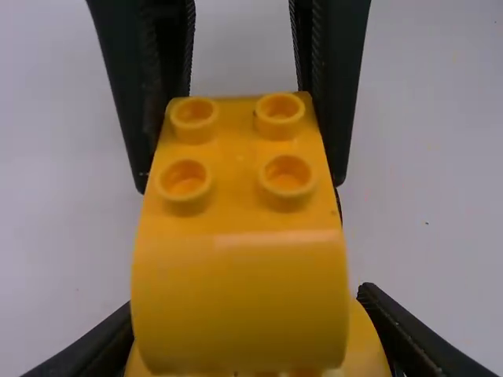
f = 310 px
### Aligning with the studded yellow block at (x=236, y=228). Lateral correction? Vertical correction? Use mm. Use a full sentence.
To face the studded yellow block at (x=236, y=228) head-on, the hand should translate 4 millimetres left and 46 millimetres up.

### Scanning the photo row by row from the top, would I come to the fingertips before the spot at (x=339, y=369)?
Yes.

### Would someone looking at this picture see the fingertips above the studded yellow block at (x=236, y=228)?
No.

